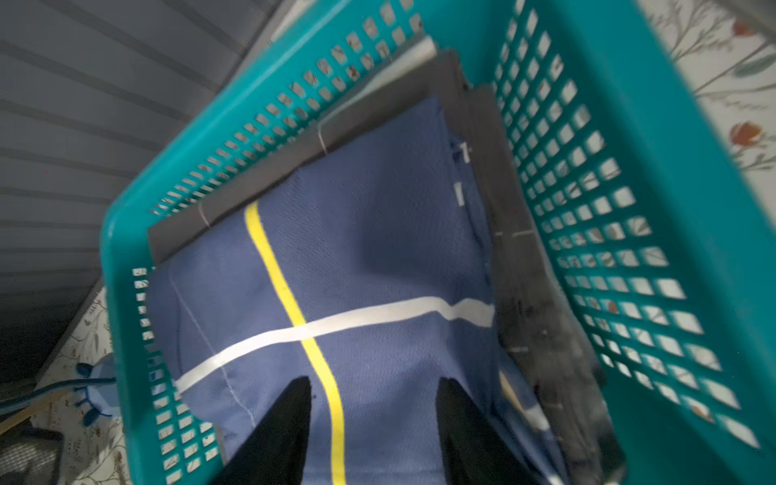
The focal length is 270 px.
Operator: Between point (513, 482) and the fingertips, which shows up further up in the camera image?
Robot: the fingertips
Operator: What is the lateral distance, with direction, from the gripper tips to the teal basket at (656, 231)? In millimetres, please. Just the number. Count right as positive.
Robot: 90
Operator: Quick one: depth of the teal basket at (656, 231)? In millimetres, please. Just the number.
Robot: 89
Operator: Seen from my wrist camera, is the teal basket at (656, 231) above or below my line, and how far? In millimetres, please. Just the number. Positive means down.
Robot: -50
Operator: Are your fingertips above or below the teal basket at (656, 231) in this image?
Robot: below
